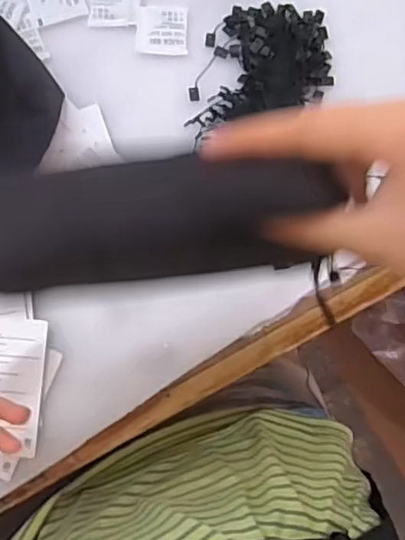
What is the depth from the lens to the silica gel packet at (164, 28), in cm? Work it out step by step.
Edges: (135, 32), (187, 32)
Actual span across the view ≈ 4.0 cm
Span in pixels = 187 − 135 = 52 px
Focal length ≈ 600 px
Distance = focal length × actual span / span in pixels = 600 × 4.0 / 52 = 46.2 cm
